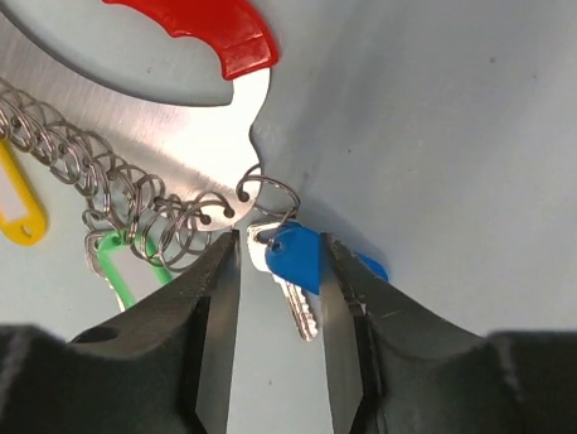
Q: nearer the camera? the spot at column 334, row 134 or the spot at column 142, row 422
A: The spot at column 142, row 422.
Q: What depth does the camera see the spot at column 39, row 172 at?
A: 0.192m.
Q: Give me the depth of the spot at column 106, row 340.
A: 0.073m.
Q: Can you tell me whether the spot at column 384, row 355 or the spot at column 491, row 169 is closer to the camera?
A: The spot at column 384, row 355.
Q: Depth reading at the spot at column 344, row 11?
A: 0.158m.
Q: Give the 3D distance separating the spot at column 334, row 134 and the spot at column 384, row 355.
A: 0.118m.
